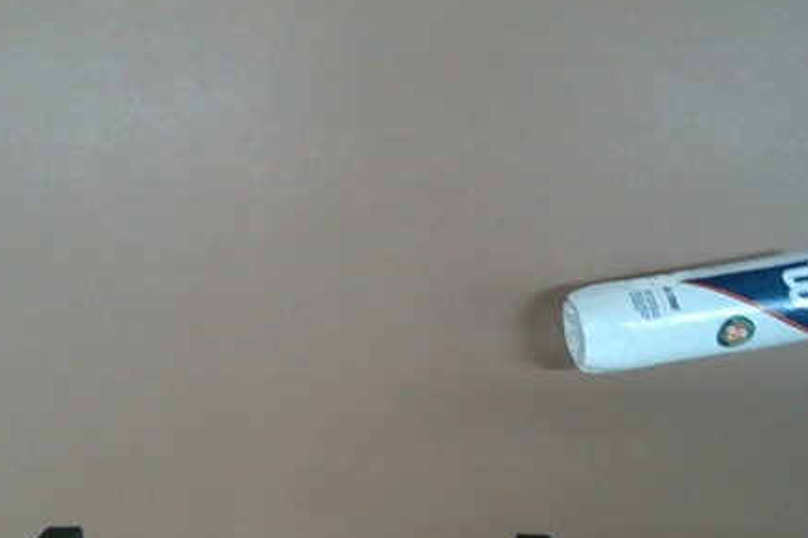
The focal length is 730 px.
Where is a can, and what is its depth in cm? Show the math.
Position in the image: (795, 297)
Edges: (702, 268), (716, 355)
Size in the image = sqrt((716 - 702)**2 + (355 - 268)**2) = 88 px
Physical size ~ 7.1 cm
Distance = focal length * physical size / size in the image = 730 * 7.1 / 88 = 58.9 cm
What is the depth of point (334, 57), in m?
0.612
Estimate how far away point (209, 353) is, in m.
0.656
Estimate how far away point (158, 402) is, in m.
0.665
